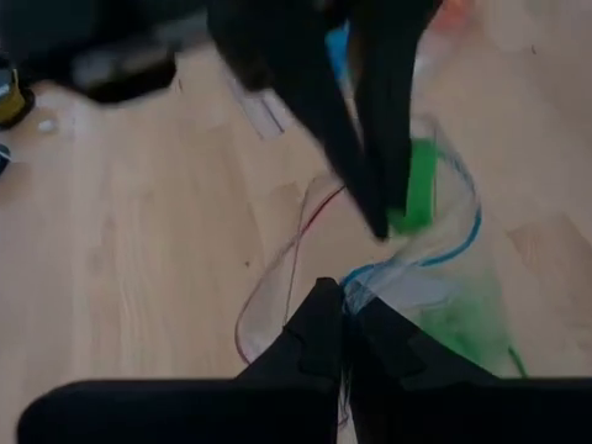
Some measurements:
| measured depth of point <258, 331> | 291 millimeters |
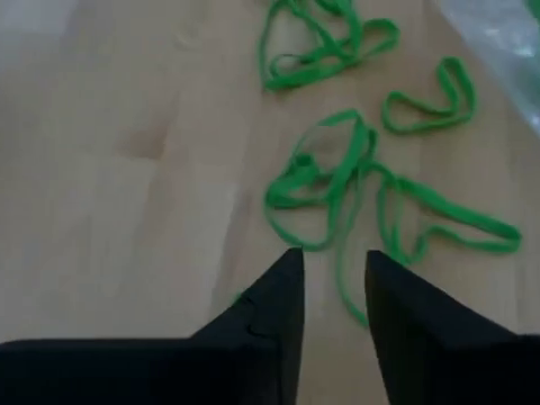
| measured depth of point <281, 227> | 168 millimeters |
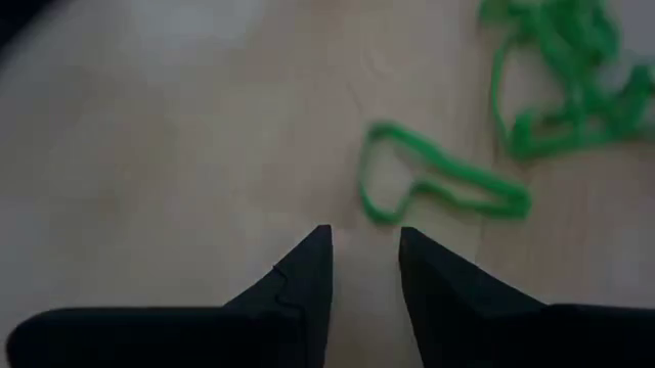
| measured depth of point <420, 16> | 176 millimeters |
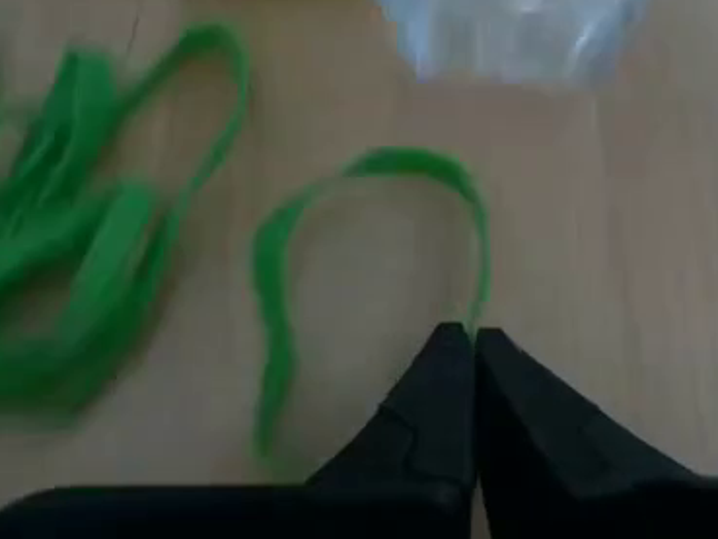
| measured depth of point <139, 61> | 125 millimeters |
